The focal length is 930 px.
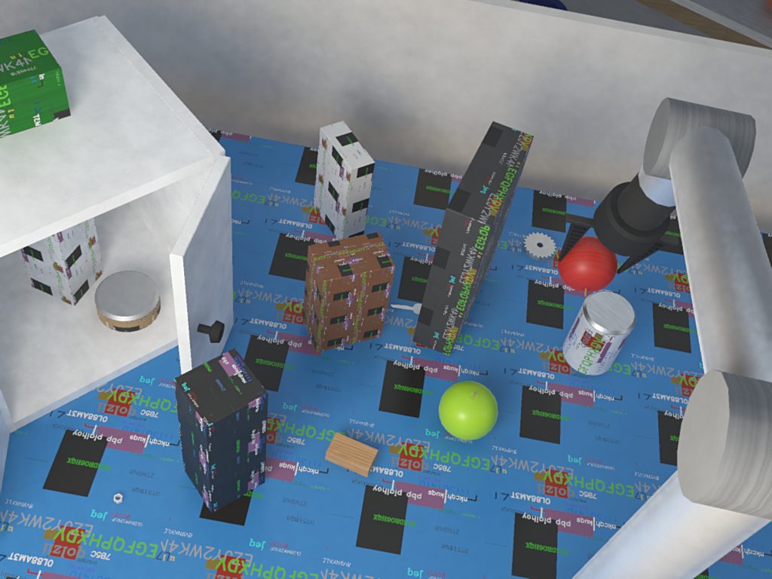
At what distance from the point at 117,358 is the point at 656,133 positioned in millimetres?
744

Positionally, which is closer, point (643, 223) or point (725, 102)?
point (643, 223)

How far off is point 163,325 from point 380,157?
55.4 cm

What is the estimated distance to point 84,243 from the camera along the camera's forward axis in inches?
48.08

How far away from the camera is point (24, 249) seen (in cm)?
121.0

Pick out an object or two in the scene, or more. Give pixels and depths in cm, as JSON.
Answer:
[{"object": "can", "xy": [598, 332], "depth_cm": 124.2}, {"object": "block", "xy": [351, 454], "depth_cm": 117.8}]

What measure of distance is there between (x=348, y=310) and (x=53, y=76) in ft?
1.530

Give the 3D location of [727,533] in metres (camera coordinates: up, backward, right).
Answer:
(-0.142, -0.538, 0.198)

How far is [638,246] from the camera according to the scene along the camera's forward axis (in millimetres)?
988

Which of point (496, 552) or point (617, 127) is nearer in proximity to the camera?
point (496, 552)

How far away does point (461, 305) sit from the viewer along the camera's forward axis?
1220mm

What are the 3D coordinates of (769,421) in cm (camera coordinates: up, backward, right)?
(-6.7, -47.3, 19.6)

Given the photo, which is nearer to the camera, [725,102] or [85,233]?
[85,233]

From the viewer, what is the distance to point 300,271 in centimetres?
137.4

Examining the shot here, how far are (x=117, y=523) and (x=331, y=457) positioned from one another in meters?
0.270

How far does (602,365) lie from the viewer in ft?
4.260

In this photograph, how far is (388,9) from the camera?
4.596ft

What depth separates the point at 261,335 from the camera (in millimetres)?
1297
